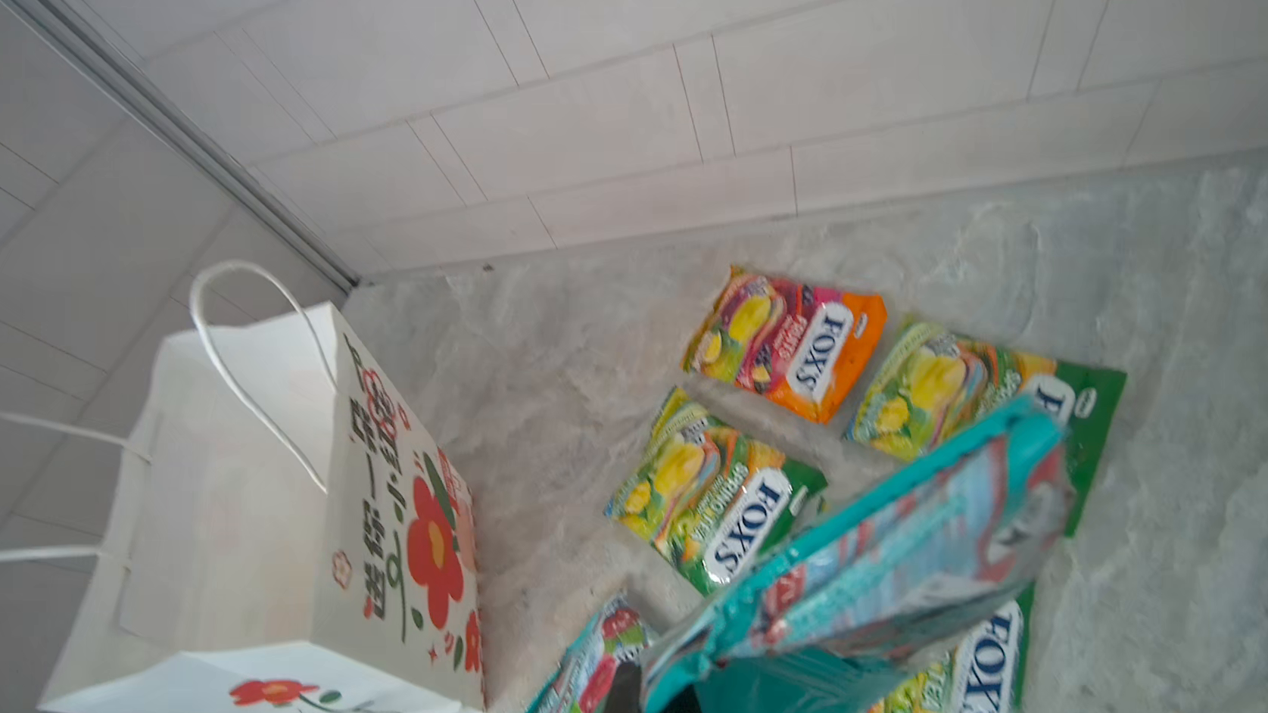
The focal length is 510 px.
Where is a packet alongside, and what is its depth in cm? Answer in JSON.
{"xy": [785, 340], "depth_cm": 48.4}
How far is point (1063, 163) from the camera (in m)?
0.507
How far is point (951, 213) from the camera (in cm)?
52.3
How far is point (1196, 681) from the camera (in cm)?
30.9
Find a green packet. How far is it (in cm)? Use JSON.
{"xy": [714, 494], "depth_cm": 44.2}
